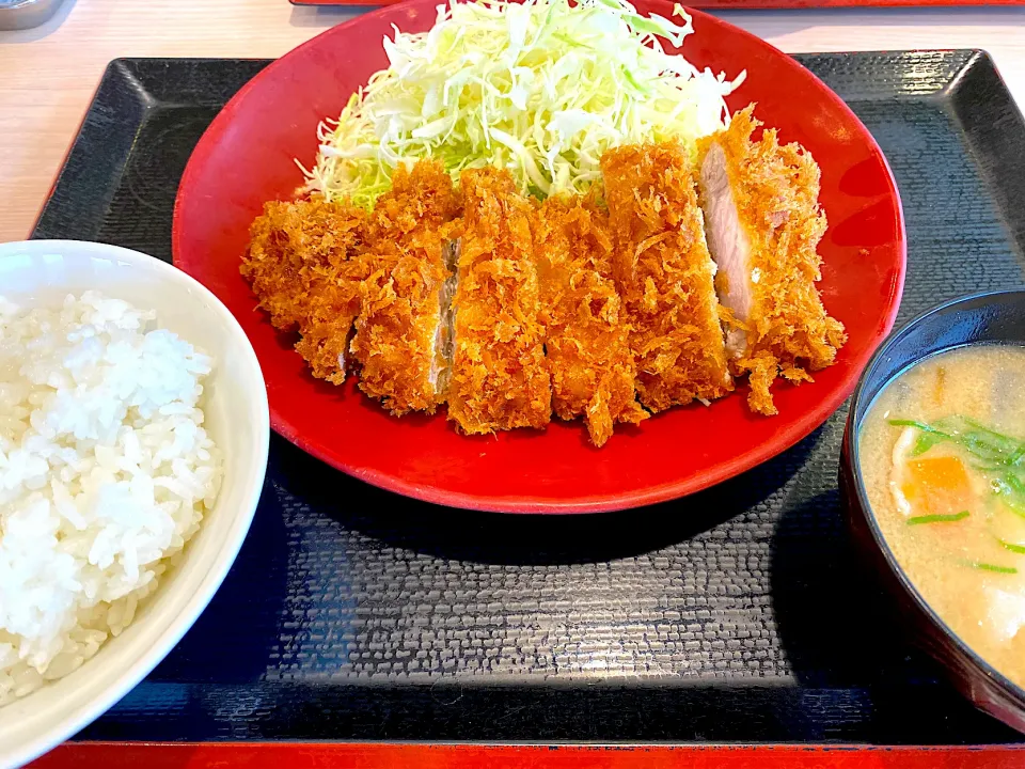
Quick one: depth of the fried pork cutlet seen at column 767, row 255? I need it in cm.
26.0
